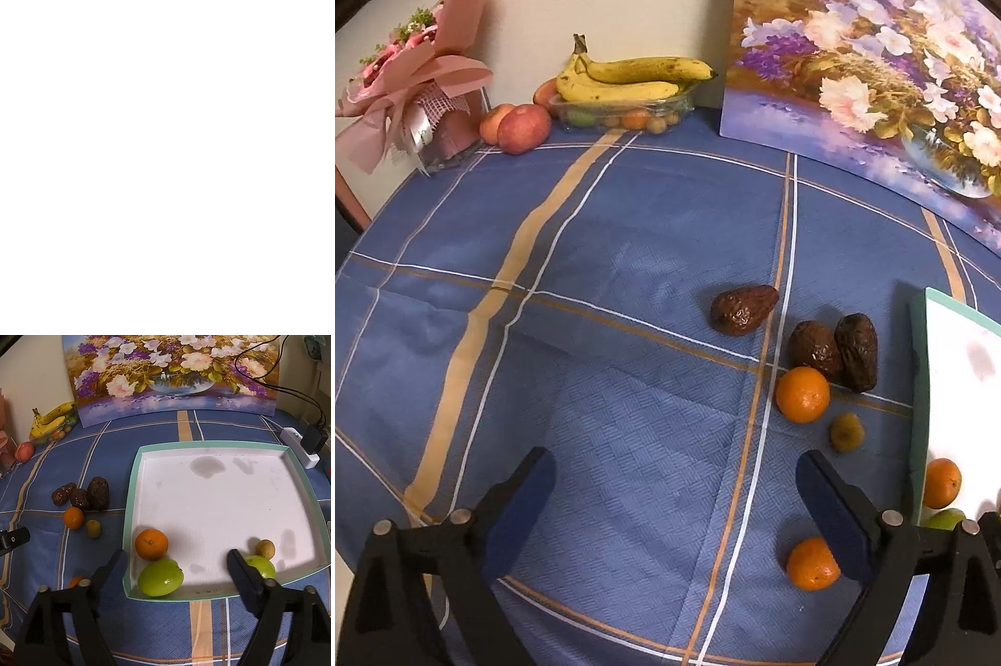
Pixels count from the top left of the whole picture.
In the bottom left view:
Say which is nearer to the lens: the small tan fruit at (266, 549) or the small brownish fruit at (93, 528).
The small tan fruit is nearer.
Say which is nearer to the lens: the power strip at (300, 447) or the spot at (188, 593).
The spot at (188, 593) is nearer.
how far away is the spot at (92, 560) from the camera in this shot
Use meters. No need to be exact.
It's roughly 0.19 m from the lens.
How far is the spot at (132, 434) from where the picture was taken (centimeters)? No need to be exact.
Estimated at 33 cm.
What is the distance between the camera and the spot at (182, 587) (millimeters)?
165 mm, roughly.
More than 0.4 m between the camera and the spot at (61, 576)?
no
